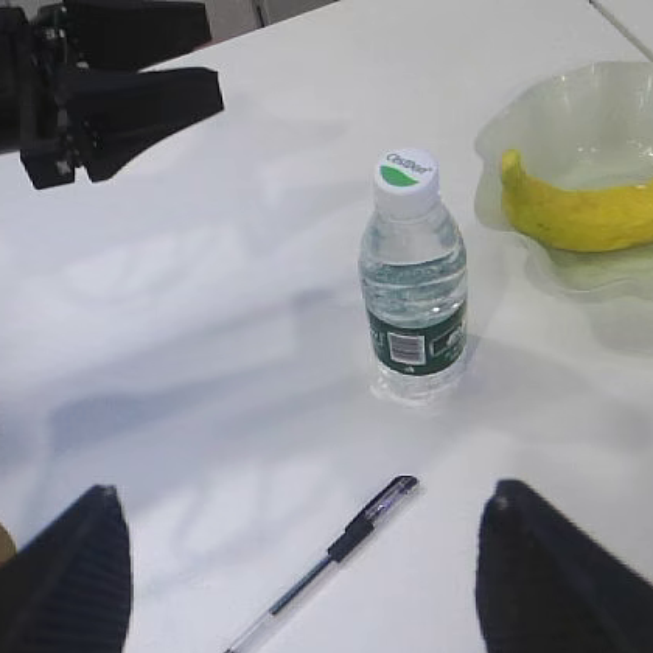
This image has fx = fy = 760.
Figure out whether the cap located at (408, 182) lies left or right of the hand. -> Pretty sure it's right.
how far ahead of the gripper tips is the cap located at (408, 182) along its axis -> Roughly 278 mm ahead of the tips.
